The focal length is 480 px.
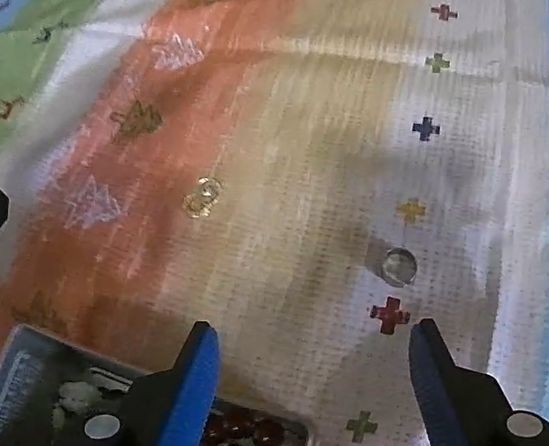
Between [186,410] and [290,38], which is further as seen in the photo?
[290,38]

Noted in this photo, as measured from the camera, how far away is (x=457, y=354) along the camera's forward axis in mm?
213

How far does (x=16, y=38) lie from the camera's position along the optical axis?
39.7 centimetres

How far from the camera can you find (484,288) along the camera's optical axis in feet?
0.748

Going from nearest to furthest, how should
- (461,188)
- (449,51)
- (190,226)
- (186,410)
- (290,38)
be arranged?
1. (186,410)
2. (461,188)
3. (190,226)
4. (449,51)
5. (290,38)

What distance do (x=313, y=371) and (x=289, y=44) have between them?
224 mm

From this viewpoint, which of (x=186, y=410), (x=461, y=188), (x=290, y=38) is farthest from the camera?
(x=290, y=38)

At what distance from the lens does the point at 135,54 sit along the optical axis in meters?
0.350

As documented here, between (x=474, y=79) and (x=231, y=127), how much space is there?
0.162m

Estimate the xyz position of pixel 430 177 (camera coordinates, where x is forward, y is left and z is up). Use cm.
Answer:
(26.2, -8.8, 2.6)

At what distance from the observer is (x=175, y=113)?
317mm

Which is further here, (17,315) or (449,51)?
(449,51)

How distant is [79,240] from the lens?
0.280m

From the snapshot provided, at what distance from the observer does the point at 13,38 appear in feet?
1.311

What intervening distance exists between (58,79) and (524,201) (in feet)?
1.154

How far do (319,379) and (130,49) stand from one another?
0.284 m

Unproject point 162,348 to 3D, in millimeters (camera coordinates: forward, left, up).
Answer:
(246, 60, -66)

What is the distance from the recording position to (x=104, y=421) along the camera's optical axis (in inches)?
3.27

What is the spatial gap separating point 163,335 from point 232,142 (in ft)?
0.410

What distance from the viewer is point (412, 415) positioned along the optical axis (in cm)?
20.3

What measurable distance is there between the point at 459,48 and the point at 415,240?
0.490 feet

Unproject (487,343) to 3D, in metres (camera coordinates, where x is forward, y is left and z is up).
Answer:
(0.213, -0.103, -0.059)

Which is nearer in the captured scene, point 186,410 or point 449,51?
point 186,410
